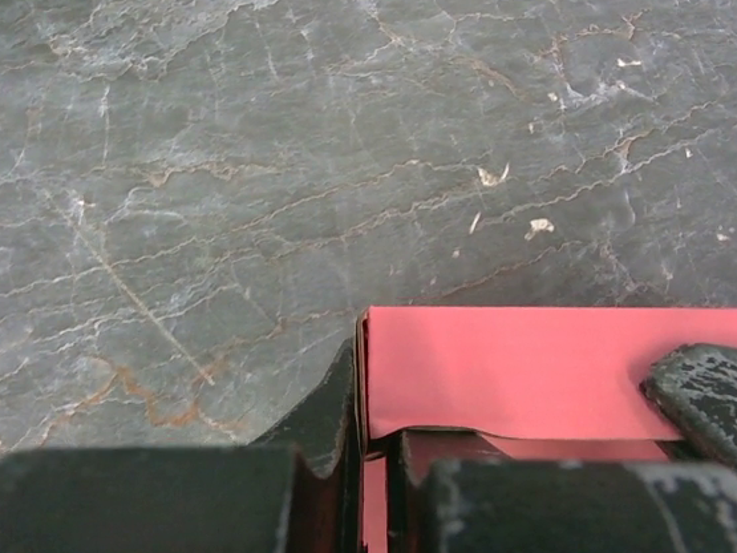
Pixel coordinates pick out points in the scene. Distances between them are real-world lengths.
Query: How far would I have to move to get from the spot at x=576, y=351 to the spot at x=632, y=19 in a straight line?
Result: Around 6.8 inches
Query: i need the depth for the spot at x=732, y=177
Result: Around 7.2 inches
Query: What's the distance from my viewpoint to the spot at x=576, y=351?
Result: Around 3.5 inches
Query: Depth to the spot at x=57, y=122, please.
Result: Around 7.5 inches
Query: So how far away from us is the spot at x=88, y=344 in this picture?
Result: Around 6.7 inches
